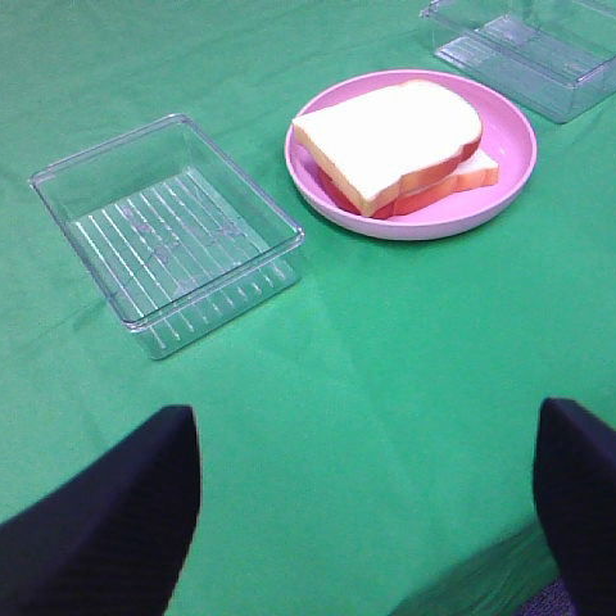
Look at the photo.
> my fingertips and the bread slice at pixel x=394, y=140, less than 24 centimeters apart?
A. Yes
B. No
B
